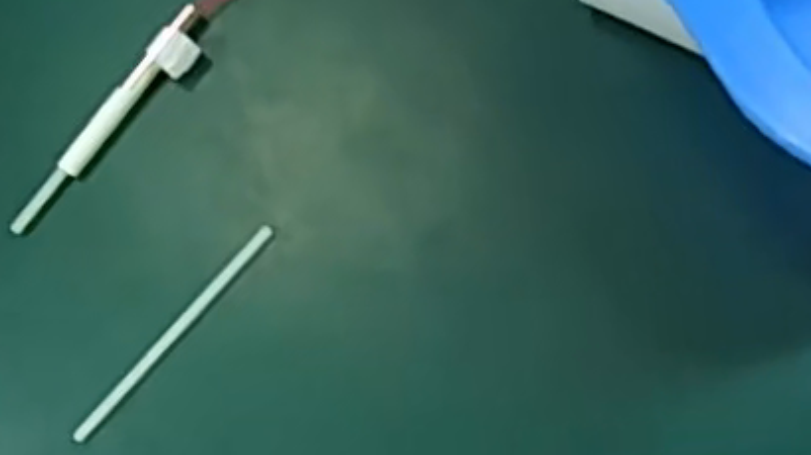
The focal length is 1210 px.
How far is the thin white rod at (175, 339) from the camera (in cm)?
25.5
